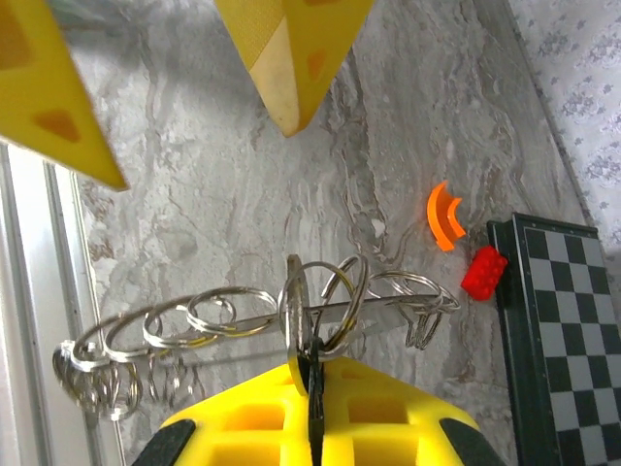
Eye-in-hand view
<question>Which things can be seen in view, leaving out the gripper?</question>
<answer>Metal rings on a strip, orange curved piece, red block, checkered board</answer>
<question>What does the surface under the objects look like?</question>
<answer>Grey, marble-patterned surface</answer>
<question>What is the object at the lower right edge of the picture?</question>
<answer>A checkered game board</answer>
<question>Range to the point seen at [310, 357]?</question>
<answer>7.7 cm</answer>
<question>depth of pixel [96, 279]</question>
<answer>30.7 cm</answer>
